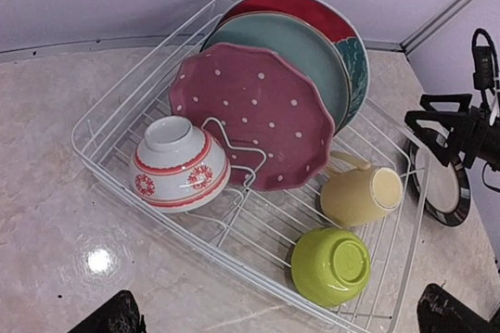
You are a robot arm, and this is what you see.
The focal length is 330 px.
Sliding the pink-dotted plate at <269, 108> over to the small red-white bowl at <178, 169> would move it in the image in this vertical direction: down.
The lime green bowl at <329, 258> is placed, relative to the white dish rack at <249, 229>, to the right in this shot.
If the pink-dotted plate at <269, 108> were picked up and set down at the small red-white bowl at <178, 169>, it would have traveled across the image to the left.
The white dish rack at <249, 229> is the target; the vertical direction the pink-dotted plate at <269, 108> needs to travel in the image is down.
